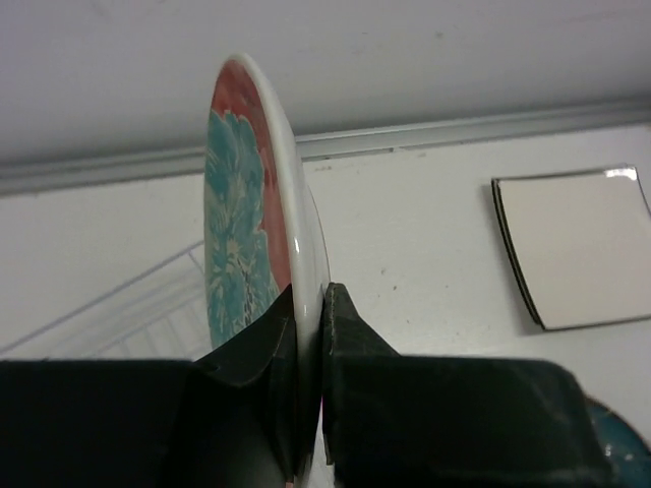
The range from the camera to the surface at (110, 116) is 0.533 m.
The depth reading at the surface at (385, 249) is 0.540 m.
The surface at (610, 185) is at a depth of 0.558 m.
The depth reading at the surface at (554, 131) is 0.630 m.
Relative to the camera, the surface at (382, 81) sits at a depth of 0.559 m.
